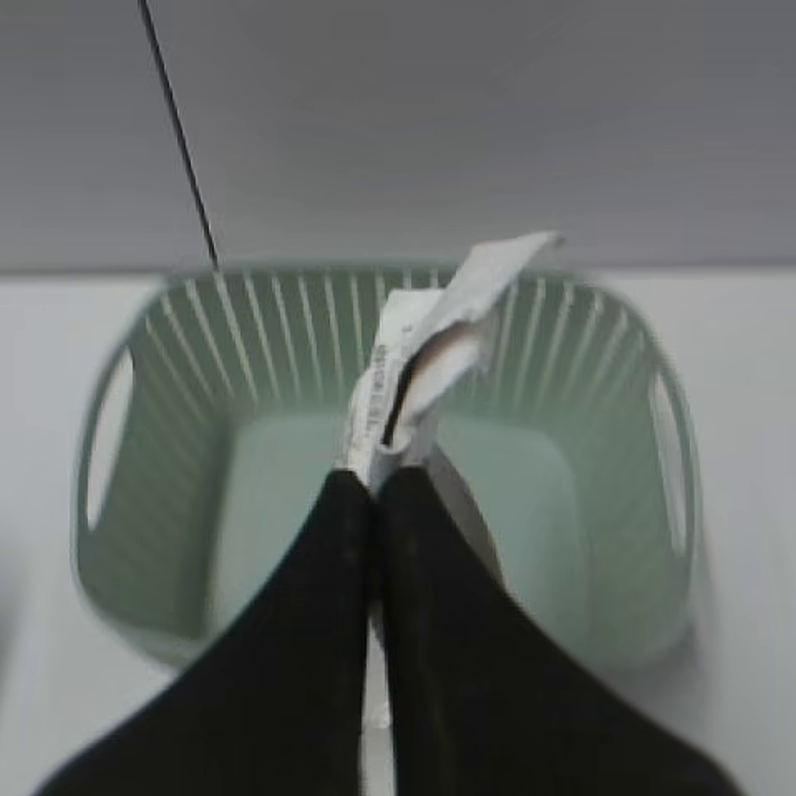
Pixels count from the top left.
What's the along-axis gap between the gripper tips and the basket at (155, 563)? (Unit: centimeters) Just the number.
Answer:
14.5
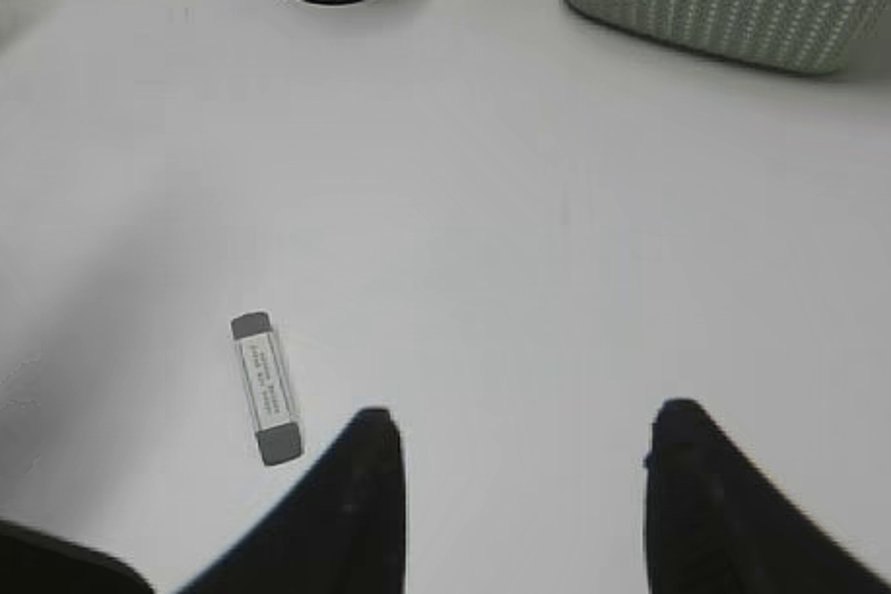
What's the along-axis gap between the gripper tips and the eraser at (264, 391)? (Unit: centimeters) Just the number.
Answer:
21.9
